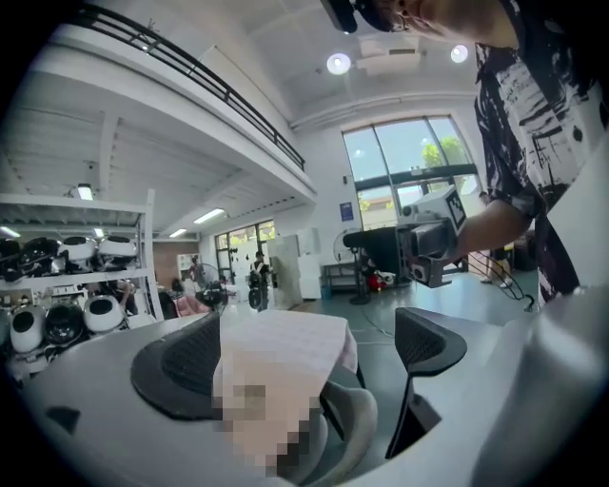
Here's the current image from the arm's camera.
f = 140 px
Q: Tell me which of the spot at pixel (x=242, y=159) and the spot at pixel (x=383, y=151) is more distant from the lens.
A: The spot at pixel (x=383, y=151).
Q: Say which is more distant from the camera: the spot at pixel (x=270, y=146) or the spot at pixel (x=397, y=204).
A: The spot at pixel (x=397, y=204).
Q: At which pixel can you see any table, and how far away, in cm?
A: (x=286, y=343), 61 centimeters
